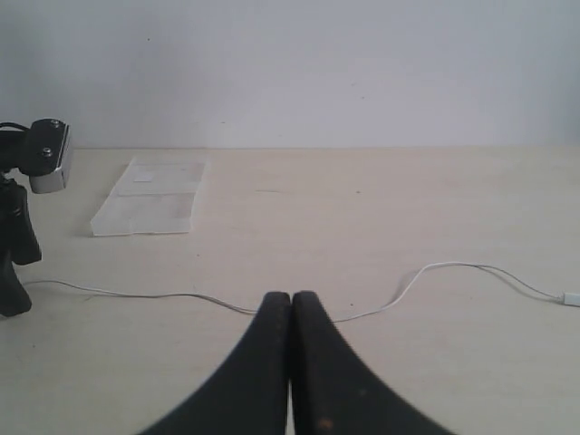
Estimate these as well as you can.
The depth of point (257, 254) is 47.6 centimetres.
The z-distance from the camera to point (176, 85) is 67.0 centimetres.
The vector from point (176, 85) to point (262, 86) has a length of 12.9 centimetres.
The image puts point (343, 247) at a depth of 48.6 centimetres.
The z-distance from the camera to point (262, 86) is 66.5 centimetres.
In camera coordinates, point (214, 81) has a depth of 66.4 centimetres.
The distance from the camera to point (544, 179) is 62.0 centimetres.
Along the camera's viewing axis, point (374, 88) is 66.0 centimetres out.
